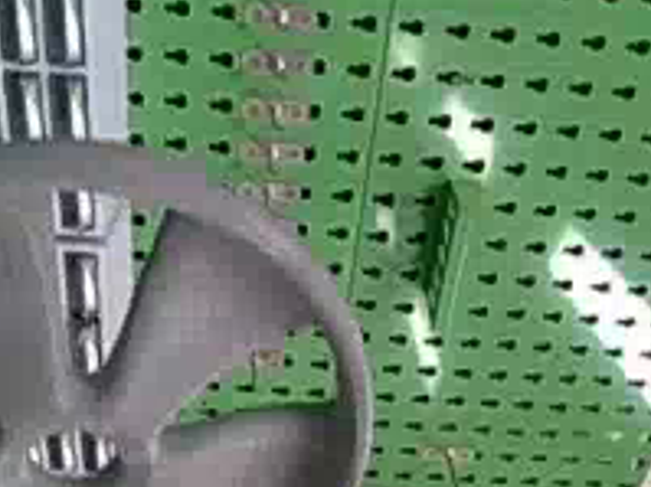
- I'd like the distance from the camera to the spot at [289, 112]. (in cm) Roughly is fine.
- 81 cm.
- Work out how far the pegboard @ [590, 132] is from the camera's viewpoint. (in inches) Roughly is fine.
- Approximately 33 in.
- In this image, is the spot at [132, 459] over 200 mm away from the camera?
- yes
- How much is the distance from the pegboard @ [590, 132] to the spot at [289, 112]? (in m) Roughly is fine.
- Estimated: 0.35 m.
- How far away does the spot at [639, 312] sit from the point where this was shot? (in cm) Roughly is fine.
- The depth is 95 cm.
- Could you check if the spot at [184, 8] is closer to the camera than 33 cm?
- no
